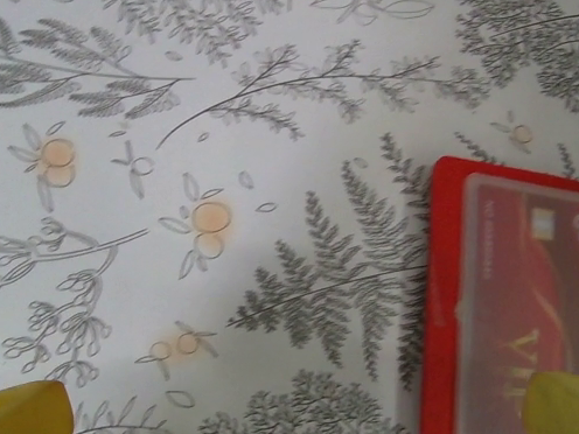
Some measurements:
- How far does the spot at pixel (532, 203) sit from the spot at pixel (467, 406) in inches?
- That's roughly 2.9 inches.
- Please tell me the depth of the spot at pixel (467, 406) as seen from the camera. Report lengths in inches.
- Maybe 5.6 inches.
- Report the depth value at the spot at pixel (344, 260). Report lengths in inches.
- 6.4 inches or so.
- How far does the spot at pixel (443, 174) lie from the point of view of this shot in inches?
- I'd estimate 6.3 inches.
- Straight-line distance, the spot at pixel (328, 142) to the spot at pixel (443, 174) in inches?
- About 1.7 inches apart.
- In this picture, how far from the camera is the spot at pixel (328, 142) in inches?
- It's roughly 6.7 inches from the lens.
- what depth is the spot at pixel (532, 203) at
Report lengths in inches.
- Somewhere near 6.3 inches.
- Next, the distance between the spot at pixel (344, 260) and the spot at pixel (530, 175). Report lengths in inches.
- 2.9 inches
